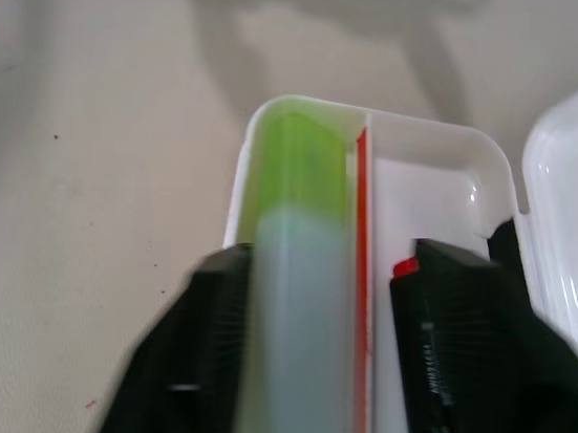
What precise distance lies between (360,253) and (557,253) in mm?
68

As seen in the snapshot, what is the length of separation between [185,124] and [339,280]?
8.3 centimetres

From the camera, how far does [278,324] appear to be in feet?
0.332

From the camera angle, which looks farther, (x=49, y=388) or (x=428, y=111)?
(x=428, y=111)

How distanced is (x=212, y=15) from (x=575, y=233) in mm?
163

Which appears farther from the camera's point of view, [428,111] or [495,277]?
[428,111]

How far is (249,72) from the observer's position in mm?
170

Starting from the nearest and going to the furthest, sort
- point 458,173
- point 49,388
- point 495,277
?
point 495,277 → point 49,388 → point 458,173

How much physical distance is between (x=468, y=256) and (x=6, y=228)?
130mm

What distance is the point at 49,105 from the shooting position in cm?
14.7

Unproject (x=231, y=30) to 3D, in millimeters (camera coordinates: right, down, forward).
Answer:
(-24, -79, 177)

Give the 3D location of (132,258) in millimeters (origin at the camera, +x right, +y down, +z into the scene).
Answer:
(-48, 13, 128)

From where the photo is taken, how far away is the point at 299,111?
133 mm

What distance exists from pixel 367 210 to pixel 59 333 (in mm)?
98

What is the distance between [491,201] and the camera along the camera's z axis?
0.477 ft

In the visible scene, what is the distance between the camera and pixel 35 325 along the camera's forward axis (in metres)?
0.117

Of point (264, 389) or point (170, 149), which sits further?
point (170, 149)

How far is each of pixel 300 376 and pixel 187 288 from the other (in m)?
0.040

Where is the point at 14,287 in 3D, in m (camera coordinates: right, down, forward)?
(-0.079, 0.021, 0.120)

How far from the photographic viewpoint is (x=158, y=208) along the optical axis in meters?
0.137

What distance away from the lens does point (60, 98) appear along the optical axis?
14.9 cm

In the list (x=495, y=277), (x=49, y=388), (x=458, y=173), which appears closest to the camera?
(x=495, y=277)

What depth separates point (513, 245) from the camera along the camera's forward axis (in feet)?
0.436
